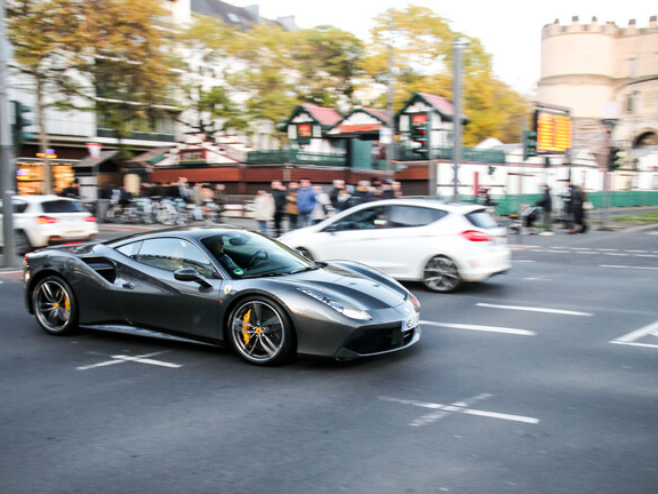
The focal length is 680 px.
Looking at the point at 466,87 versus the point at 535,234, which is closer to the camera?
the point at 535,234

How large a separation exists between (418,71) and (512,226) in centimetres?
2649

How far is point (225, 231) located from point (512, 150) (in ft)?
140

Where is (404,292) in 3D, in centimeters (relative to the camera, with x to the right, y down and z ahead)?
(79, 47, 707)

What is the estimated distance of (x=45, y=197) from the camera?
16.7 meters

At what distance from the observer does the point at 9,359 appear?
6.72 m

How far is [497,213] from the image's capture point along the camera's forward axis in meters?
35.2

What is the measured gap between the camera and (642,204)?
48.7 m

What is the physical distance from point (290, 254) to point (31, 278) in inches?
118

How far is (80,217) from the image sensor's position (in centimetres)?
1678

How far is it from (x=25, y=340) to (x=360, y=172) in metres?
33.2

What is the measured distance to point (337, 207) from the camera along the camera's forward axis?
19.1 meters

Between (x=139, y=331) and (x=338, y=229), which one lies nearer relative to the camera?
(x=139, y=331)

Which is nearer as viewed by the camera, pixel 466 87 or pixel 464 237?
pixel 464 237

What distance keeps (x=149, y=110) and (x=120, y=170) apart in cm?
1530

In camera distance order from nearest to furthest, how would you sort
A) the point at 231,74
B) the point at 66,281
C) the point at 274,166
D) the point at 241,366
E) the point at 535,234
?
the point at 241,366
the point at 66,281
the point at 535,234
the point at 274,166
the point at 231,74

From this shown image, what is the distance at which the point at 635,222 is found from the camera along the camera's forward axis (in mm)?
30915

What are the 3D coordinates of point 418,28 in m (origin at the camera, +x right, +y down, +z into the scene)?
(5.92, -14.43, 45.03)

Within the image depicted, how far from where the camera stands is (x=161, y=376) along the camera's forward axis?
6031mm

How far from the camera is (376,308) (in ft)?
20.3

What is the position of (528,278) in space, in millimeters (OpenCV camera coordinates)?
(3695, 582, 12646)

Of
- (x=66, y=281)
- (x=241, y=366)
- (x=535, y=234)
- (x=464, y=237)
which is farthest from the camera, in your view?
(x=535, y=234)

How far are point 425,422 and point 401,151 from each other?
37.1 m
